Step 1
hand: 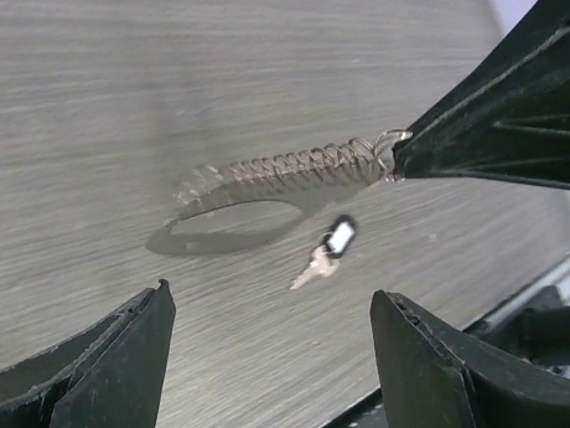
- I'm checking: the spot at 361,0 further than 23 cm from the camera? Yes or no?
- yes
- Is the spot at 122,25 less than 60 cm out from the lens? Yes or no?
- yes
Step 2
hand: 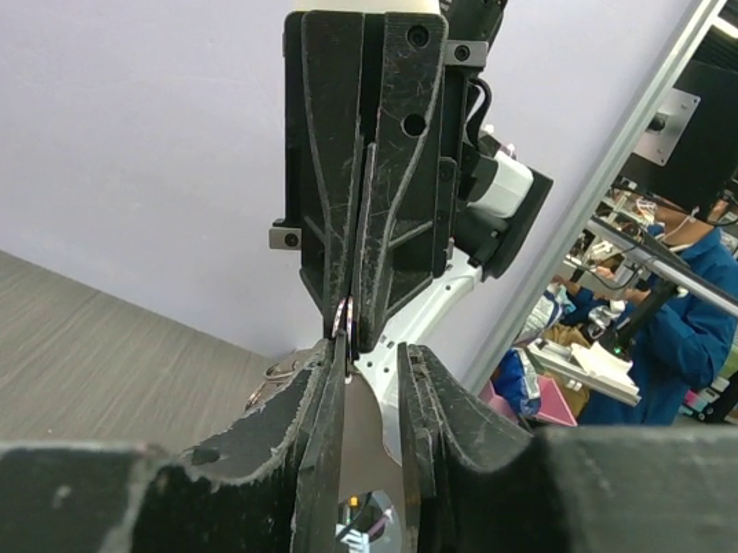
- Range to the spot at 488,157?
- around 33.8 cm
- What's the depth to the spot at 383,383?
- around 55.1 cm
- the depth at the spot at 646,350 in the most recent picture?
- around 143.5 cm
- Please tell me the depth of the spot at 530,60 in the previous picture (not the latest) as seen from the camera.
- around 15.9 cm
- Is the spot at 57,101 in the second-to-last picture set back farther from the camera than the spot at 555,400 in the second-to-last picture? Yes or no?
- yes
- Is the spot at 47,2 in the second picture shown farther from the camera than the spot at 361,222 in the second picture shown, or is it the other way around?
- the spot at 47,2 in the second picture shown
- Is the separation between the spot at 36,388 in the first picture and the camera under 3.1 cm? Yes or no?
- no
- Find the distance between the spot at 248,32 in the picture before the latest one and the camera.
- around 41.7 cm
